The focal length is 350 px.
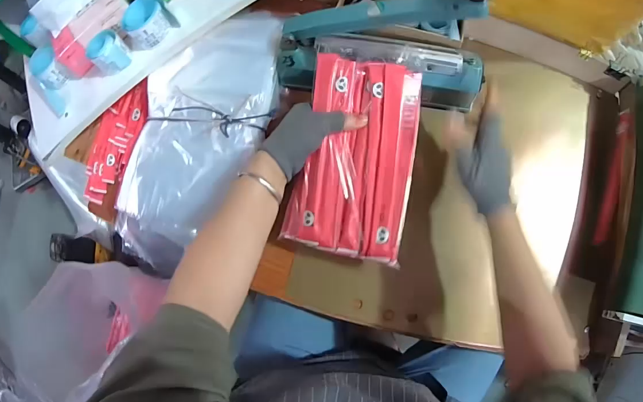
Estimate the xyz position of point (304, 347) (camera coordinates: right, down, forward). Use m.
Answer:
(-0.026, 0.232, 0.519)

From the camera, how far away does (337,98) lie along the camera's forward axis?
0.41m

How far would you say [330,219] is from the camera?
42.7 cm

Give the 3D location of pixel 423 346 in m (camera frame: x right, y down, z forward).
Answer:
(0.174, 0.260, 0.561)

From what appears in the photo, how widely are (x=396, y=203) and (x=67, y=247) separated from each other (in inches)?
31.11

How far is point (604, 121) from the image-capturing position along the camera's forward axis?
1.595 ft

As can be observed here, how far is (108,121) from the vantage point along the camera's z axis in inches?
19.34

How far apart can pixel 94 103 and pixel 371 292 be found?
49.8 cm

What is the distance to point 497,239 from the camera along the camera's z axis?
0.35 meters

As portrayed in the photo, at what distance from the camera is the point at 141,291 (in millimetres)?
523

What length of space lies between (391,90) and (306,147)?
0.12m

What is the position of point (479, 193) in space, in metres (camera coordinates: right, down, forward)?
(0.173, -0.004, 0.361)

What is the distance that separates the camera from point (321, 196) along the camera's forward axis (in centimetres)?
42.5

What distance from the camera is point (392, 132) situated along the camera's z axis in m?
0.40

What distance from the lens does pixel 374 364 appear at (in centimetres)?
49.8
